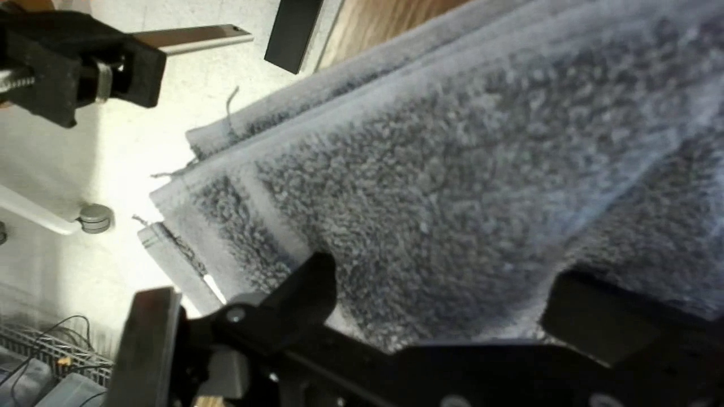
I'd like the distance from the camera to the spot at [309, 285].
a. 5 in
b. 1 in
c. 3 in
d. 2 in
a. 5 in
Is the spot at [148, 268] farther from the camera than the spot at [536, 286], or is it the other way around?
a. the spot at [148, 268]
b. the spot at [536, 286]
a. the spot at [148, 268]
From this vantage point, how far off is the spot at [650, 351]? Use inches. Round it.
3 in
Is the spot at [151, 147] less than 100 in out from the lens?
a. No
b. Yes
b. Yes
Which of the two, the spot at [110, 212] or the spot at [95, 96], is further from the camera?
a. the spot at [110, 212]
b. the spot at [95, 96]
a. the spot at [110, 212]
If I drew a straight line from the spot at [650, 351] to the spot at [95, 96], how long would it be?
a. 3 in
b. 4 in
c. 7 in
c. 7 in
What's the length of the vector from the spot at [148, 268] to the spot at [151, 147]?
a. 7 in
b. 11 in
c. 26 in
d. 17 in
d. 17 in
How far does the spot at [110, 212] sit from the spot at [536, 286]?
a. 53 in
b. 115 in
a. 53 in
